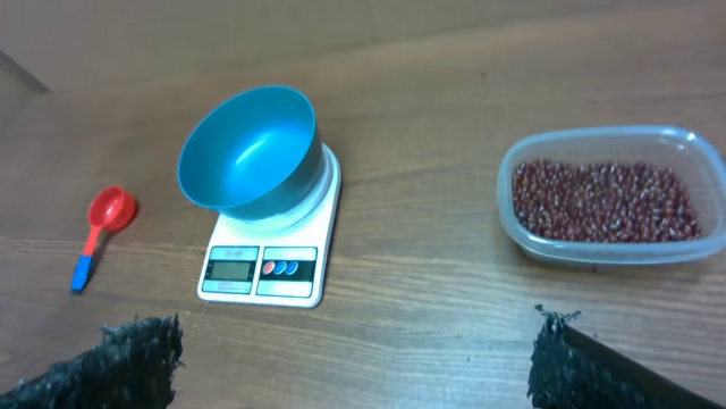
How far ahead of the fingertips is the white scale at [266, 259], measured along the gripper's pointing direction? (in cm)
27.6

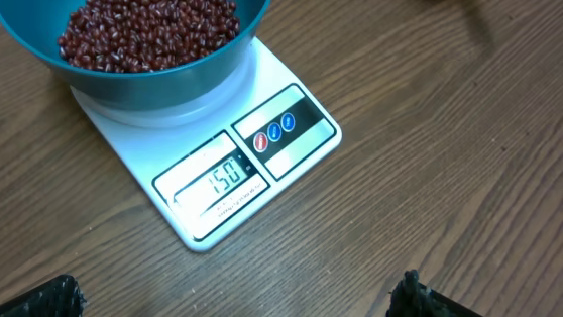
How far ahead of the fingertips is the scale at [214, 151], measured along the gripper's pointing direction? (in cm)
15.6

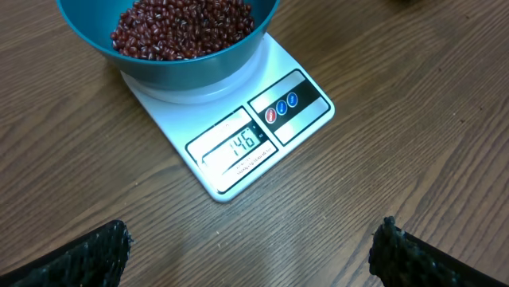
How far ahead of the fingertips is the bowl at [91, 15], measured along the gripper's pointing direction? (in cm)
16.1

